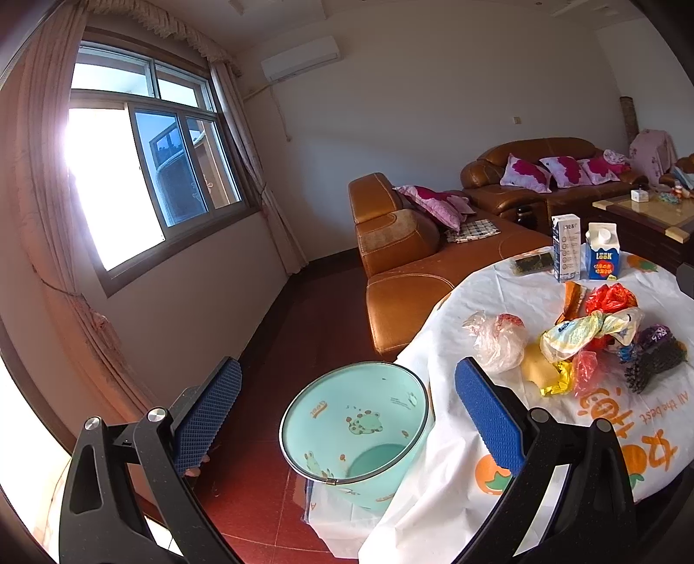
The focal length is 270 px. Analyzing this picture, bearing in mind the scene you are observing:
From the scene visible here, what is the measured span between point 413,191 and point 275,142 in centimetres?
174.1

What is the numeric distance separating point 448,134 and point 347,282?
1893mm

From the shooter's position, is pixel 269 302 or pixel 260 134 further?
pixel 260 134

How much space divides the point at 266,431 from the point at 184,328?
0.666 m

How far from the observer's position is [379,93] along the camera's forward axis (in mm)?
2235

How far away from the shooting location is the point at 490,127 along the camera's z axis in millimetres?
2263

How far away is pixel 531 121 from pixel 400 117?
5.436 feet

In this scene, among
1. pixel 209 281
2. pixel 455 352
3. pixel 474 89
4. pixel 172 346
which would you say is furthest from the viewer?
pixel 474 89

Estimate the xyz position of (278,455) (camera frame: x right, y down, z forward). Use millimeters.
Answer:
(-296, 729, 957)

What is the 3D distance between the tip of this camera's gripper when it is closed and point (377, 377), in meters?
0.337

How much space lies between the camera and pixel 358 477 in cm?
24.8

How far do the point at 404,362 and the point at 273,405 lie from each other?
38.84 inches

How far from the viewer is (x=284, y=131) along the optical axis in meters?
2.426

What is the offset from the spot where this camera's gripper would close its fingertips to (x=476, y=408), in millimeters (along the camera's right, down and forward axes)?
(52, 14, -41)

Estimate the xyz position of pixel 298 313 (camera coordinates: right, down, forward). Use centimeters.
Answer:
(-41.5, 23.2, 222.4)

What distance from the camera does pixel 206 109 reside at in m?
1.940

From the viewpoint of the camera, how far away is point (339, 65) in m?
2.109

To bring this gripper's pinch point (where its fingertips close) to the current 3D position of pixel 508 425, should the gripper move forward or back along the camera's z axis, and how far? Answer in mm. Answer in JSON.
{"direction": "back", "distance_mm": 65}

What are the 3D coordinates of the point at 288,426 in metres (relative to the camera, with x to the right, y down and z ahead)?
(-0.092, 0.218, 0.366)

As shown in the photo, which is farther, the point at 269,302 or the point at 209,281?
the point at 269,302

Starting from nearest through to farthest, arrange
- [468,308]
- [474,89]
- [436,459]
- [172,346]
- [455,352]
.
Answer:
1. [436,459]
2. [455,352]
3. [468,308]
4. [172,346]
5. [474,89]

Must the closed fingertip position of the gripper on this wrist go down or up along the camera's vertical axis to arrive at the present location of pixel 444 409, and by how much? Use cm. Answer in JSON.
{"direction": "down", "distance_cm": 11.2}

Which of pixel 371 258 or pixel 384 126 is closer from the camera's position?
pixel 371 258

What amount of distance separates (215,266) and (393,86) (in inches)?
95.64

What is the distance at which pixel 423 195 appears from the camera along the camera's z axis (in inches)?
61.44

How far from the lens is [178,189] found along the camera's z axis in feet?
4.841

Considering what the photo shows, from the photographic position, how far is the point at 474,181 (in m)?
2.258
